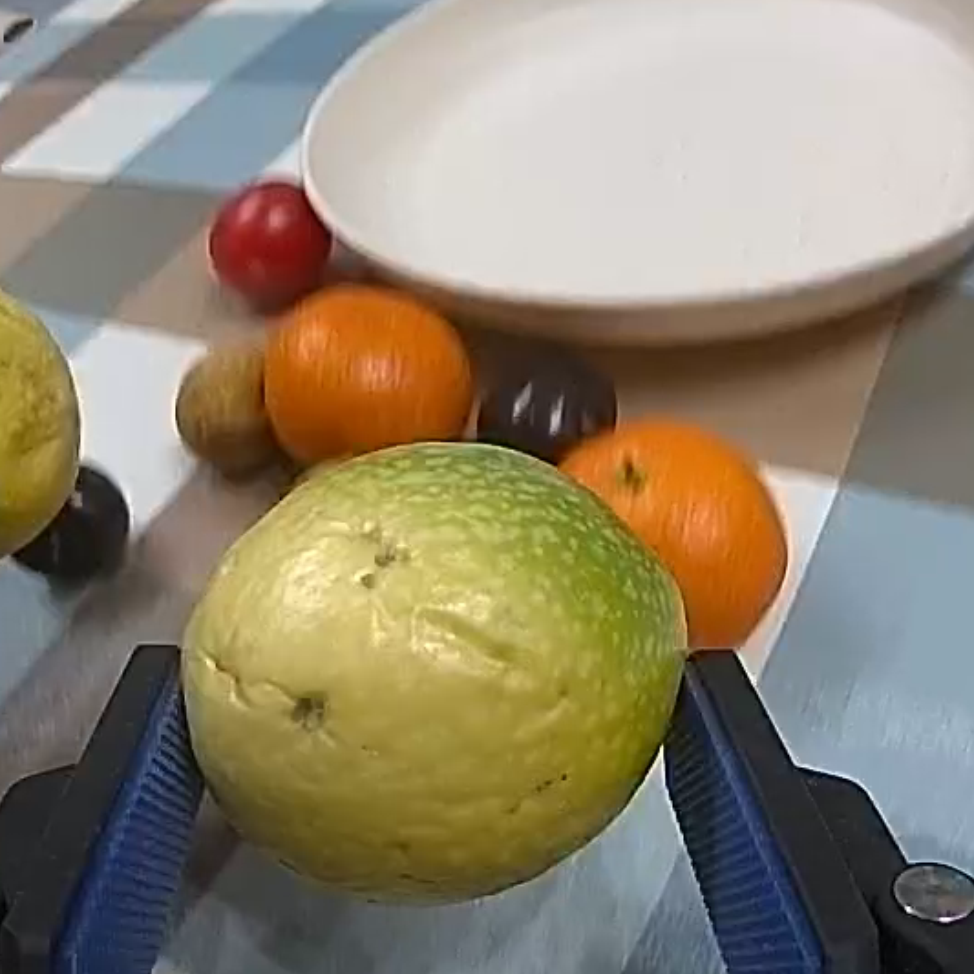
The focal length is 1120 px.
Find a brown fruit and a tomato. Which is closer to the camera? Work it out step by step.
Brown fruit: at (223, 404), depth ≈ 24.4 cm
Tomato: at (271, 236), depth ≈ 28.9 cm
Compare the depths: 24.4 < 28.9
Closer: brown fruit
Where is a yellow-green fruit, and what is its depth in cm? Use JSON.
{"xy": [435, 658], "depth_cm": 9.2}
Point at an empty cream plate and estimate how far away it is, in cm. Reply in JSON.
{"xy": [684, 137], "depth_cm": 32.2}
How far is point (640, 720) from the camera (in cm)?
10.4
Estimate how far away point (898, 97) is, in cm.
30.9
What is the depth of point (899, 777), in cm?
16.8
